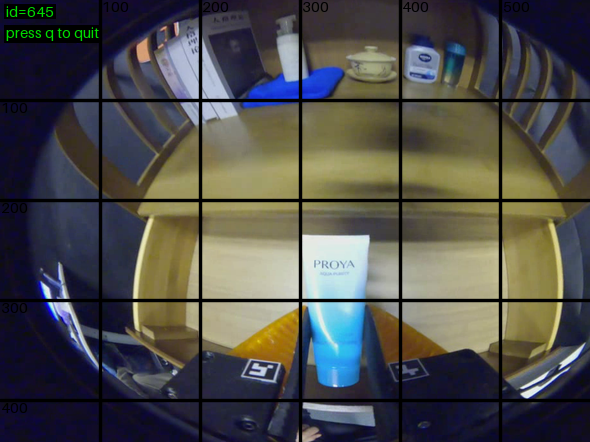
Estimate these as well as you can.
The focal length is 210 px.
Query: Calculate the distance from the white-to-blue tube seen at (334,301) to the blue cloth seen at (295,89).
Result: 12.2 inches
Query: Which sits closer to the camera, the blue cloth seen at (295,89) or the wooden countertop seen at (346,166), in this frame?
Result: the wooden countertop
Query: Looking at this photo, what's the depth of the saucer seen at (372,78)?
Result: 9.6 inches
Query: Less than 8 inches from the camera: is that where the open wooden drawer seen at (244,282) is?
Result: no
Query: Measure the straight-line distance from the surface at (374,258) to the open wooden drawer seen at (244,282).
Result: 7.1 inches
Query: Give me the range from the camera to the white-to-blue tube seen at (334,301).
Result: 4.5 inches
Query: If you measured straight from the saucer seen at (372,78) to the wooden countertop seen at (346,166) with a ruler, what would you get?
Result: 9.5 inches
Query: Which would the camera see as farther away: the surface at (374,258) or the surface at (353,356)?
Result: the surface at (374,258)
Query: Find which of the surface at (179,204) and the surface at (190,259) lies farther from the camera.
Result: the surface at (190,259)
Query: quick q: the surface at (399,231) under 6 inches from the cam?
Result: no
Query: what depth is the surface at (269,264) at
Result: 10.8 inches
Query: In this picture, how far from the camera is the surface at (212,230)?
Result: 13.2 inches
